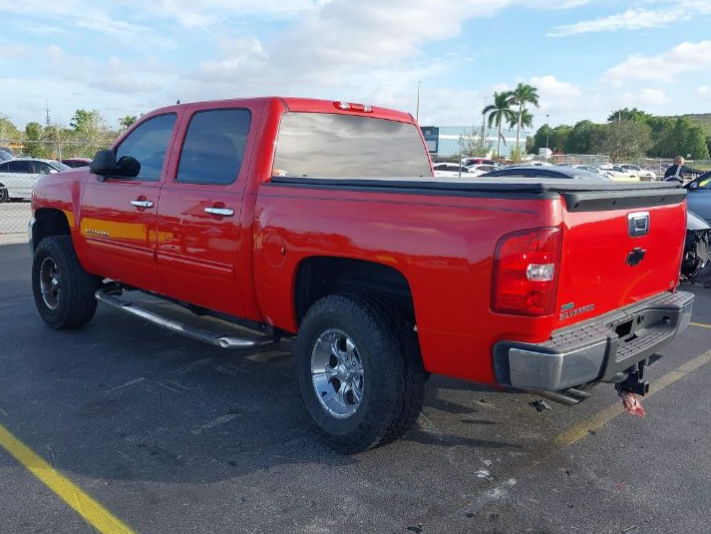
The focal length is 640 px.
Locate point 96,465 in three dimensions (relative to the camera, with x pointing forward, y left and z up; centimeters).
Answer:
(352, 140, -107)

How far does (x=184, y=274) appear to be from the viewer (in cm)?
463

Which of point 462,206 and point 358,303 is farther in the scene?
point 358,303

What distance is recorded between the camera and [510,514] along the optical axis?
3074 millimetres

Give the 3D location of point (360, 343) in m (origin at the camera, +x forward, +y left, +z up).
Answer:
(3.45, -0.03, -0.41)

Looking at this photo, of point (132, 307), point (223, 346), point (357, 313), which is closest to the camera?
point (357, 313)

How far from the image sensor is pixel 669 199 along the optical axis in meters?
3.86

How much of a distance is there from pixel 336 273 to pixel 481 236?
1261 mm

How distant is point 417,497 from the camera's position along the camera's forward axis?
10.6ft

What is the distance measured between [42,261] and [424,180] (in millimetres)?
4454

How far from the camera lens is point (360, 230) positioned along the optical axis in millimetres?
3409

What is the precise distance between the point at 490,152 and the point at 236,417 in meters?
63.3

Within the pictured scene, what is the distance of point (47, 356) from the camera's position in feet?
17.8

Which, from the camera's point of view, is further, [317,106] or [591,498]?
[317,106]

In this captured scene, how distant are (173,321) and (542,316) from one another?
9.23 feet

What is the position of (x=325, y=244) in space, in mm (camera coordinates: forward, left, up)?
(3599, 167, 129)

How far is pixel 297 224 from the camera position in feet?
12.3

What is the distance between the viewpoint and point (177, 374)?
498 cm

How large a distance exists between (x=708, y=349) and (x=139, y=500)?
5.02 m

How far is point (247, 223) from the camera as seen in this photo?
13.4ft

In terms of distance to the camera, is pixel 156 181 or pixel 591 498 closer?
pixel 591 498

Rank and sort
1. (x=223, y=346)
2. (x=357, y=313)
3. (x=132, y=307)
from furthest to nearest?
(x=132, y=307)
(x=223, y=346)
(x=357, y=313)

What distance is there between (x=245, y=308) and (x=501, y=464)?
1.87m
